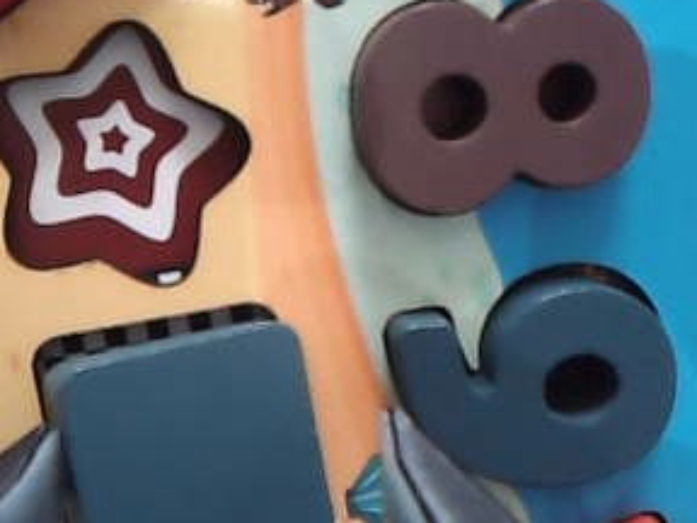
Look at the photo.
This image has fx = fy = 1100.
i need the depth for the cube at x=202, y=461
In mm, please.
132 mm

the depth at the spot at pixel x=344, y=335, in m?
0.150 m

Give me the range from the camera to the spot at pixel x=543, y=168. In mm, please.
143 mm

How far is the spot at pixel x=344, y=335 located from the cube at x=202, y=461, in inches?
1.1 in

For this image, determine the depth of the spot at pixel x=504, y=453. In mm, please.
149 mm

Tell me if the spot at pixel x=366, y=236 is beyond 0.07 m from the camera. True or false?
true

